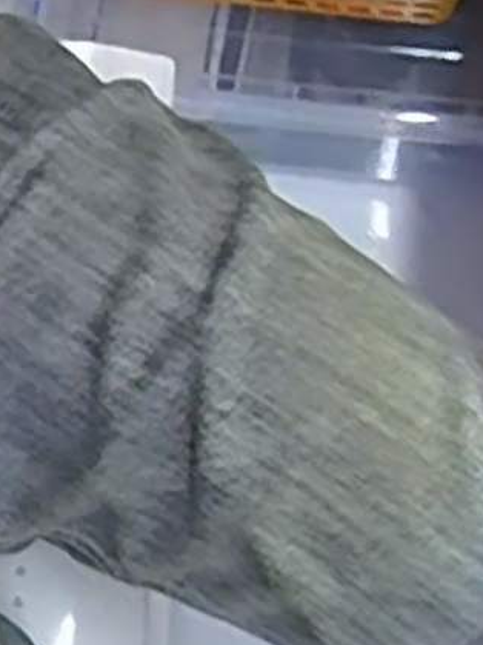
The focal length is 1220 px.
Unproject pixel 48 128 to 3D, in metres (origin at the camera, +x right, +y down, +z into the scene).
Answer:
(-0.069, -0.069, 0.429)

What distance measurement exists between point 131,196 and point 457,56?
58.2cm

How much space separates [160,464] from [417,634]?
0.322 feet

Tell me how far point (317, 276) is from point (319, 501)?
0.075m

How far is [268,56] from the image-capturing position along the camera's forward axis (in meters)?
0.978

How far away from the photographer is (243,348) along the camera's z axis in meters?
0.393

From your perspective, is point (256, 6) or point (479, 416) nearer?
point (479, 416)

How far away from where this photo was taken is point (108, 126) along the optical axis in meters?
0.433

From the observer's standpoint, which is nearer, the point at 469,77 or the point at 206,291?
the point at 206,291

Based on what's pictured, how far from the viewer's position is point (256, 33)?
97.5 centimetres

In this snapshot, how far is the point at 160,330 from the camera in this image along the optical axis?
39.8 cm

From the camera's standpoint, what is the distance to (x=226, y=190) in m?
0.428

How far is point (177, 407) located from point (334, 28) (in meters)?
0.642

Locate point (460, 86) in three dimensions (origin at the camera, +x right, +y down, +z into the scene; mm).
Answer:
(170, -183, 952)

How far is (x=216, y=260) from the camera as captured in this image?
403mm

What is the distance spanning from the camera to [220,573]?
41.0 centimetres

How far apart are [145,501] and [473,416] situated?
113 mm

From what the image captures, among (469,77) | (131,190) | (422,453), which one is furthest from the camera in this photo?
(469,77)

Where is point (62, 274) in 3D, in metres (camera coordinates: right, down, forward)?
(-0.061, -0.016, 0.409)

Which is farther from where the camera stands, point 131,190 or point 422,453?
point 131,190

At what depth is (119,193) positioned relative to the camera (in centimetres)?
41.6

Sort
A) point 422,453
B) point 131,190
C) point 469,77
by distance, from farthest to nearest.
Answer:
point 469,77
point 131,190
point 422,453
